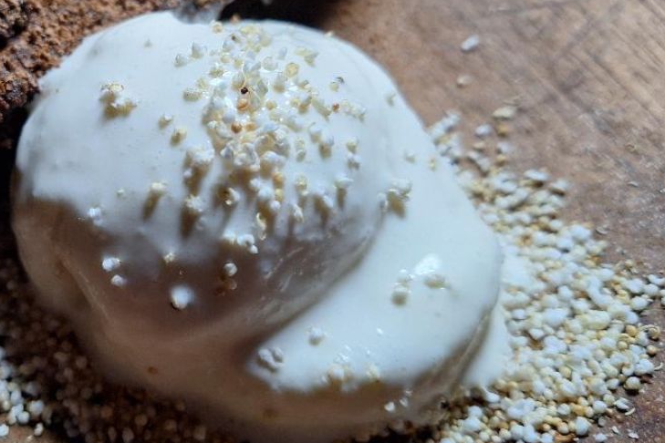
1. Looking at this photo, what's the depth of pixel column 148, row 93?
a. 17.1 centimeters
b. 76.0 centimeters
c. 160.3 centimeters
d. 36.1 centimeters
a. 17.1 centimeters
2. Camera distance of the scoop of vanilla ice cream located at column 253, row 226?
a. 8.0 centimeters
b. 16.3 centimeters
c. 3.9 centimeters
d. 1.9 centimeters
b. 16.3 centimeters
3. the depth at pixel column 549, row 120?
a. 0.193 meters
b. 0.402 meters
a. 0.193 meters
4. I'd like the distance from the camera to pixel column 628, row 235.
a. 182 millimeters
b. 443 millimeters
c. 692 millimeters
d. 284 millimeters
a. 182 millimeters
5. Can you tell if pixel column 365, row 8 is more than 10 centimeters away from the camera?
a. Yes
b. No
a. Yes
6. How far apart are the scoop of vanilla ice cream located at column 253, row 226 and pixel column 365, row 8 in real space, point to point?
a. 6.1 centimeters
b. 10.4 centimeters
a. 6.1 centimeters
